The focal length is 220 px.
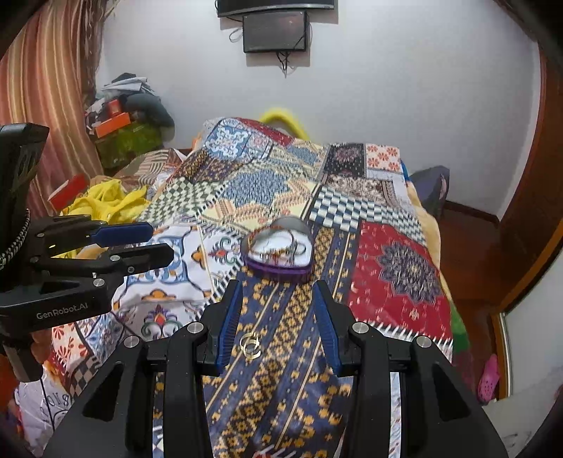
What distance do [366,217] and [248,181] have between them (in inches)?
9.41

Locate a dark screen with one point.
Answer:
[276,31]

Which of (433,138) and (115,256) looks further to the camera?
(433,138)

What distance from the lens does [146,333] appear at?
0.18 m

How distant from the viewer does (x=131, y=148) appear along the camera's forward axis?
126.8cm

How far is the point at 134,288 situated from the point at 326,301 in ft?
0.78

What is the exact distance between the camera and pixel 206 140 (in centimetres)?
62.2

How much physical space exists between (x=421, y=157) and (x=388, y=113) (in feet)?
1.29

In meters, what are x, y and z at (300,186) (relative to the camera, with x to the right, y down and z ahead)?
(0.050, -0.089, 0.409)

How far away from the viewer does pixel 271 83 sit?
1166 mm

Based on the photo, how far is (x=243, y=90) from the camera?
122.9 cm

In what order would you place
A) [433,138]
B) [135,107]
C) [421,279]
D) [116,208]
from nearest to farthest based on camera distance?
[421,279] < [116,208] < [433,138] < [135,107]

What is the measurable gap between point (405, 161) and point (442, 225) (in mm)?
544

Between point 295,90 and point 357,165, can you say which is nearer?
point 357,165

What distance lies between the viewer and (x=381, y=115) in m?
1.11

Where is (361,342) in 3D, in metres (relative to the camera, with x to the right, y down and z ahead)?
(0.032, 0.040, 0.068)

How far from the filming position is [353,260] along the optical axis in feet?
0.94

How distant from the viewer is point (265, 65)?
1080 millimetres
